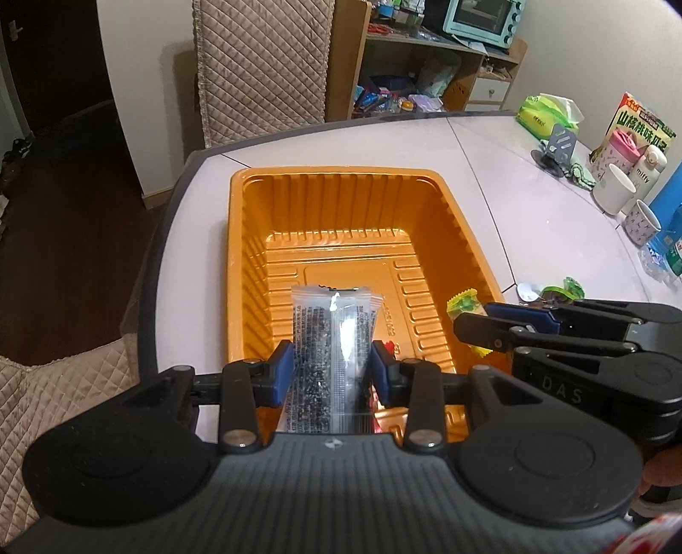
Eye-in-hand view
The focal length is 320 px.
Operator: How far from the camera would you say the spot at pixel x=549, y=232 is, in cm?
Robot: 40.3 centimeters or so.
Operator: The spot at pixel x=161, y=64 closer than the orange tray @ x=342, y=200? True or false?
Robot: False
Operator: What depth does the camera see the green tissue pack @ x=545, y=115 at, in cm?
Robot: Roughly 55.9 centimeters from the viewpoint.
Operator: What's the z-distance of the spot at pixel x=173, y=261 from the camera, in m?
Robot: 0.296 meters.
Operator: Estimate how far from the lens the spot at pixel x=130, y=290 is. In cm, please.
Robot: 103.4 centimeters from the camera.
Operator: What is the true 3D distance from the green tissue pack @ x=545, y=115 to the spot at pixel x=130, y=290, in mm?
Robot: 1431 millimeters or so.
